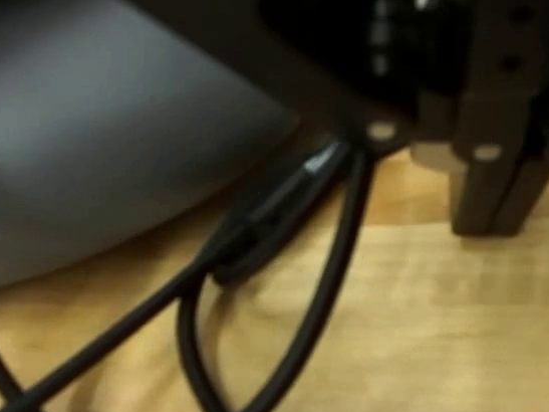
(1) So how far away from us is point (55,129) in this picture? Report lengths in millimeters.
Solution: 197mm
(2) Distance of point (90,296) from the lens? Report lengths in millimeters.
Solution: 230mm
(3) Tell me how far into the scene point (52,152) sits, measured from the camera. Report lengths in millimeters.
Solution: 198mm
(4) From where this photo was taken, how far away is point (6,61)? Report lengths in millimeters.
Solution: 195mm
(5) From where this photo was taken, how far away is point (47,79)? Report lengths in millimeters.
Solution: 196mm
